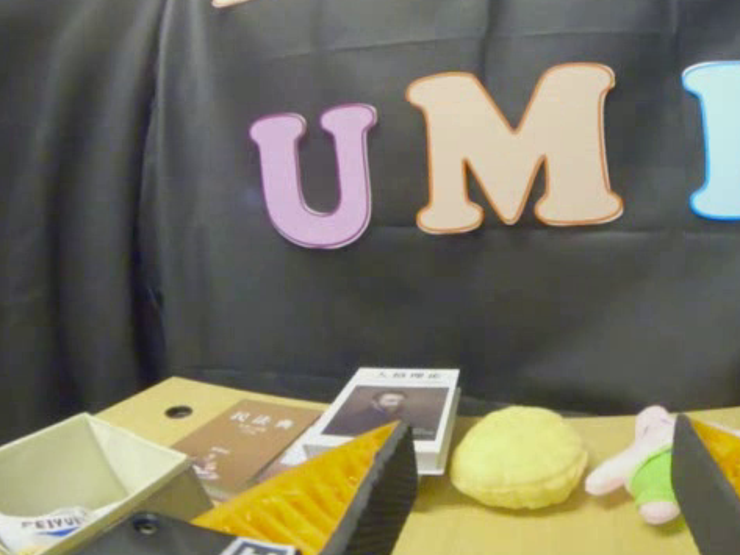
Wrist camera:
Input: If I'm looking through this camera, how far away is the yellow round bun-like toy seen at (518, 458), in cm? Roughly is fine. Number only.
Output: 54
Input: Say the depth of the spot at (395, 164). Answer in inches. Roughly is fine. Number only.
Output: 38
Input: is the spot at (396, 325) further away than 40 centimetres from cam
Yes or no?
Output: yes
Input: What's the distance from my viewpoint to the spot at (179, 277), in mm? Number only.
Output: 1236
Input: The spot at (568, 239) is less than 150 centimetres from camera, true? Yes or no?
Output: yes
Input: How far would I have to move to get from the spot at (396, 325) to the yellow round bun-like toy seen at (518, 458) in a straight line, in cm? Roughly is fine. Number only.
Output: 53
